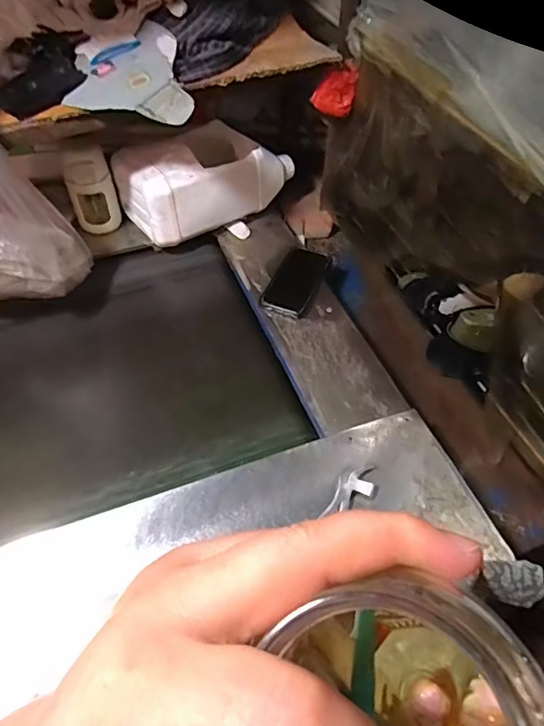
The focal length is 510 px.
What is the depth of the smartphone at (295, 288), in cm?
82.8
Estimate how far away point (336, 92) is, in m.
0.750
